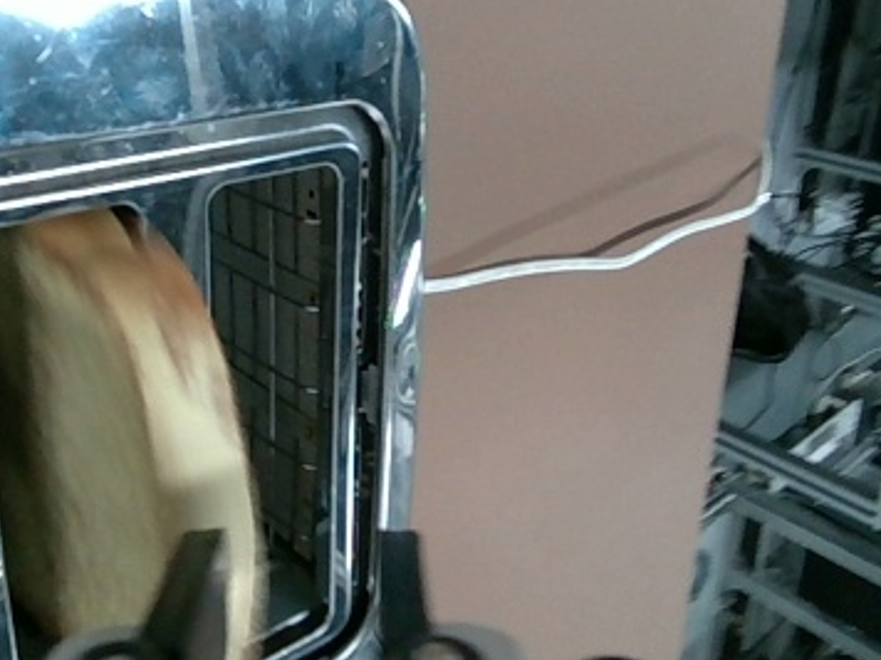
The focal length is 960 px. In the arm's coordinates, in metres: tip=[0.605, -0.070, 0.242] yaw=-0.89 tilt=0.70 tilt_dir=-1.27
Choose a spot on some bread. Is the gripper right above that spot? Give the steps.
Bread: at (120, 453)
Going straight down, the gripper lands at: (237, 523)
Gap right in the picture: about -0.014 m
Gap up in the picture: about 0.013 m
Picture right, in the arm's axes = (cos(yaw), sin(yaw)) = (cos(-0.89), sin(-0.89)) = (0.629, -0.777)
Picture up, in the arm's axes = (-sin(yaw), cos(yaw)) = (0.777, 0.629)
Move = gap right * picture right + gap up * picture up = -0.014 * (0.629, -0.777) + 0.013 * (0.777, 0.629) = (0.001, 0.019) m
Target = tip + move = (0.605, -0.070) + (0.001, 0.019) = (0.606, -0.051) m
Distance to move = sqrt(0.001^2 + 0.019^2) = 0.019 m
Lined up (within 0.02 m)? 0.019 < 0.02, so yes
